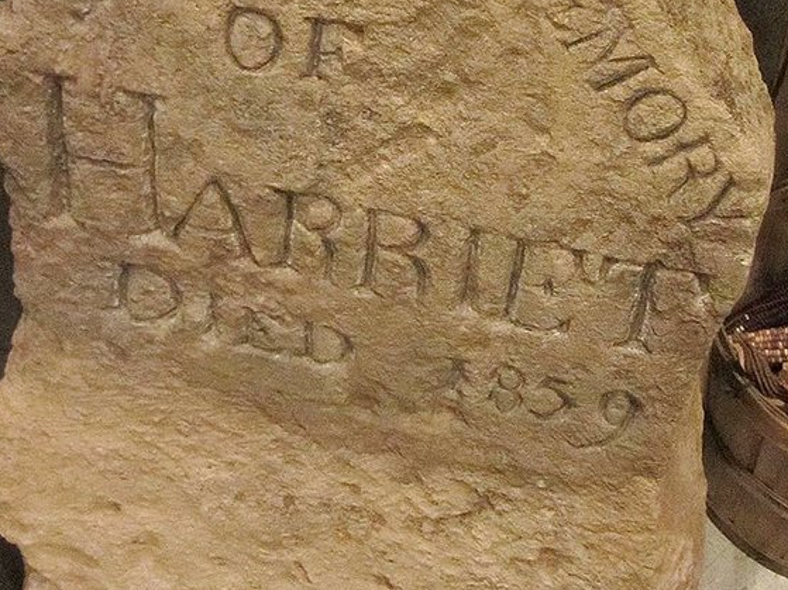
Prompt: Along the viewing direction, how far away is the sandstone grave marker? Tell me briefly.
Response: That's 3.7 ft.

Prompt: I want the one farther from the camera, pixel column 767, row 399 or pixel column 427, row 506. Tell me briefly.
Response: The more distant is pixel column 767, row 399.

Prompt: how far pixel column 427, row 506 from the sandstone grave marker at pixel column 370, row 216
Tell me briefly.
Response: It comes to 0.7 ft.

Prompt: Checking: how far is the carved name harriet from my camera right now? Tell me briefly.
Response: Looks like 3.8 ft.

